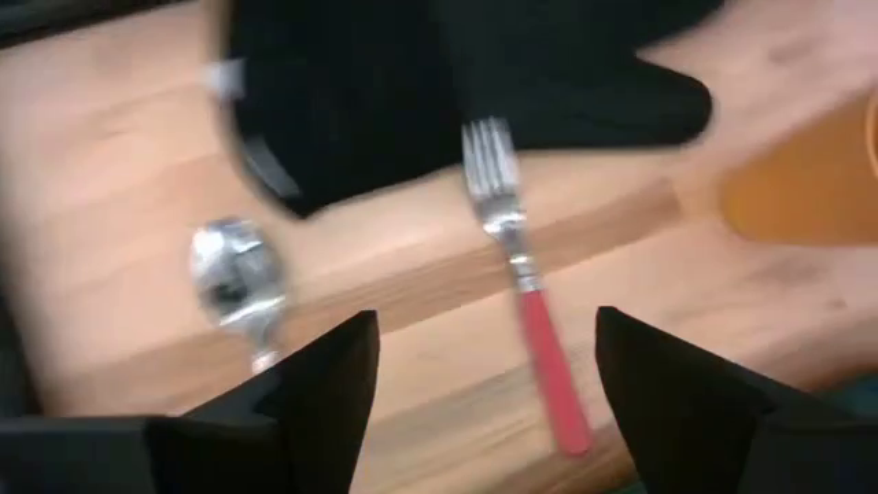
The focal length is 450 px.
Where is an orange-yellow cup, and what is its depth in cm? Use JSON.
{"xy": [800, 196], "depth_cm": 21.3}
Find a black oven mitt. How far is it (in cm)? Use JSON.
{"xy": [366, 74], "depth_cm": 24.3}
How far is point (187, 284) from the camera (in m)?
0.246
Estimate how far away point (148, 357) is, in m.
0.241
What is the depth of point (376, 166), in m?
0.247
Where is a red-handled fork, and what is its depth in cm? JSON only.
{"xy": [489, 151], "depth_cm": 25.6}
